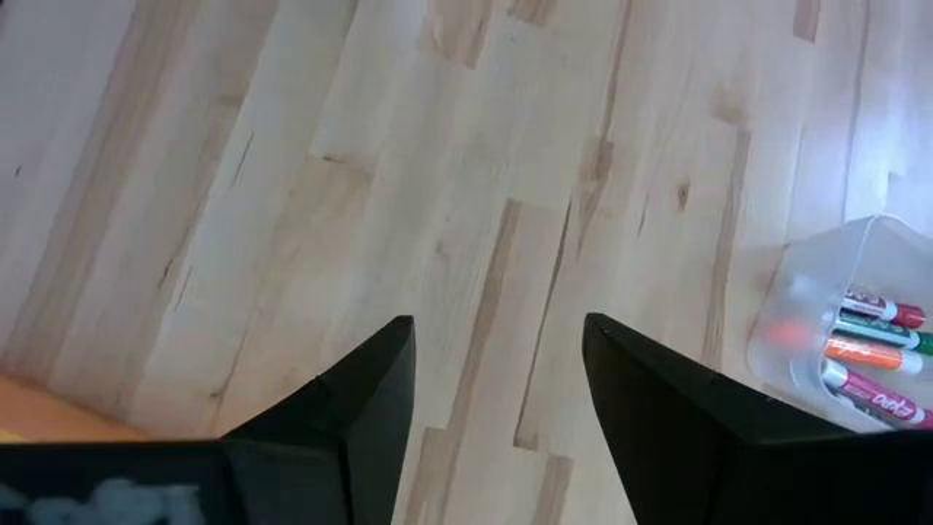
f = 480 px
> In a straight line, how far is the pink marker @ x=885, y=403 from the fingertips (cm)? Digits only.
38.7
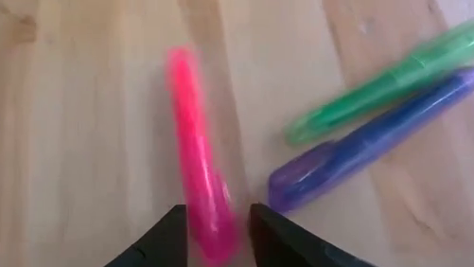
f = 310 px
> In a straight line, how far is the green marker @ x=440, y=55 from the fingertips (cm)? Digits only.
10.0
